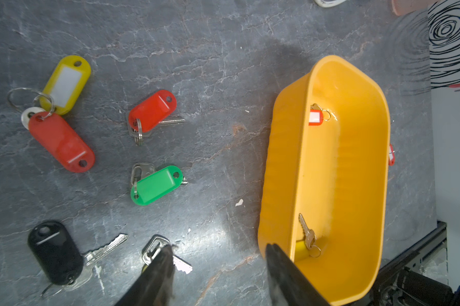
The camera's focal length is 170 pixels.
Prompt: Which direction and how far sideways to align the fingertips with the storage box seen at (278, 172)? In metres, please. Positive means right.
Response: 0.063

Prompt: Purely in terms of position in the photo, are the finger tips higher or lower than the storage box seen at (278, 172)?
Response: lower

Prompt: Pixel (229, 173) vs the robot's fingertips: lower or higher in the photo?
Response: higher

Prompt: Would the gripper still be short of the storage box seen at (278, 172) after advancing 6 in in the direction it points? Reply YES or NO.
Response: NO

